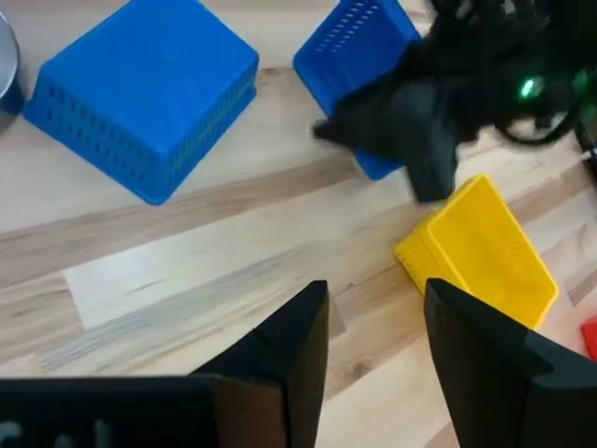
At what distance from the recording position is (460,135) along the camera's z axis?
23.6cm

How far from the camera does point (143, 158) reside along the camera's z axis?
0.920ft

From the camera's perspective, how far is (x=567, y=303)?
50.9cm

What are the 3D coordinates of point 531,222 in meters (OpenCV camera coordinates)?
(0.317, -0.003, 0.517)

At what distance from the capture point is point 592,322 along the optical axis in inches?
19.60

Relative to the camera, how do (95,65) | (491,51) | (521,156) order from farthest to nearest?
(521,156) > (95,65) > (491,51)

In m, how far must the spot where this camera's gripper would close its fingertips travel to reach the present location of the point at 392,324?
0.292

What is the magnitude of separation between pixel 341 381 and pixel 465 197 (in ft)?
0.747

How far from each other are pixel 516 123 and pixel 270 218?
20.8cm

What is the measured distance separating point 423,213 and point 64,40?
1.174 feet

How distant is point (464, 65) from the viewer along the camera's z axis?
215mm

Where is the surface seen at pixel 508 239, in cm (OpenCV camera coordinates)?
(22.1, 1.6, 40.5)

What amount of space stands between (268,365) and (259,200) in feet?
0.977

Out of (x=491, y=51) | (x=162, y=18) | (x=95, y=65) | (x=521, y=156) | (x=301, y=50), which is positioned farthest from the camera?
(x=521, y=156)

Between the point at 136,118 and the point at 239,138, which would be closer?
the point at 136,118

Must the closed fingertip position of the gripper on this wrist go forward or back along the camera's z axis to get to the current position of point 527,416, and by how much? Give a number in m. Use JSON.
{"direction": "back", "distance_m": 0.053}

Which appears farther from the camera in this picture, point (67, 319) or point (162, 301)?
point (162, 301)

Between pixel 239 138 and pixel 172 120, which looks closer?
pixel 172 120

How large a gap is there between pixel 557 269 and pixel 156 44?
0.539m

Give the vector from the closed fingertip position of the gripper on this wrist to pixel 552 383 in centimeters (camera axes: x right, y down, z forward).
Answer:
(1.4, 0.2, -5.6)

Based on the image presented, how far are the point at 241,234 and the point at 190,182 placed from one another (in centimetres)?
5.8

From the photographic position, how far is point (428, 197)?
19.6cm

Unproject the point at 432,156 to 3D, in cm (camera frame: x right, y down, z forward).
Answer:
(6.3, -3.2, 18.4)

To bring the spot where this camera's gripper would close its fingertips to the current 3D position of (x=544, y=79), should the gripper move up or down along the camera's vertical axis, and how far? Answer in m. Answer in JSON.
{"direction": "up", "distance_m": 0.097}

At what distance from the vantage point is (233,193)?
34.9cm

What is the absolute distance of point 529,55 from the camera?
0.198 metres

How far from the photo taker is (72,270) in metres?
0.286
